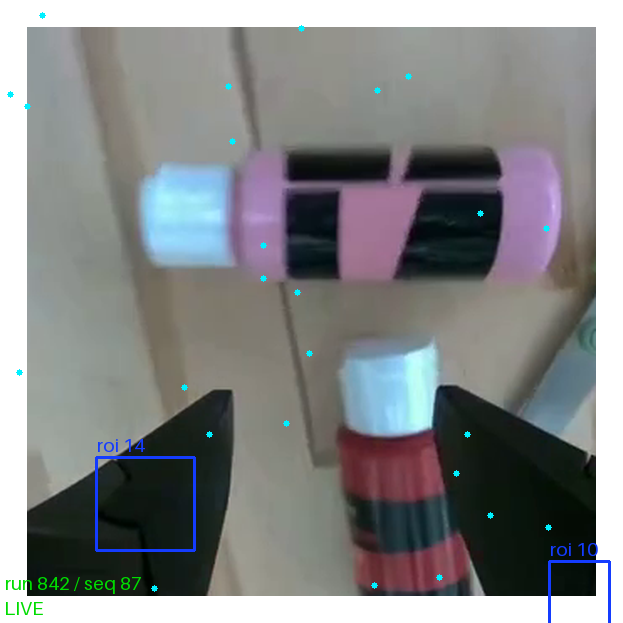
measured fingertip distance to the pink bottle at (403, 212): 2.0 inches.
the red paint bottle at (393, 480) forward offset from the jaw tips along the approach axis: 0.9 inches.
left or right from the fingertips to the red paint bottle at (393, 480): Right.
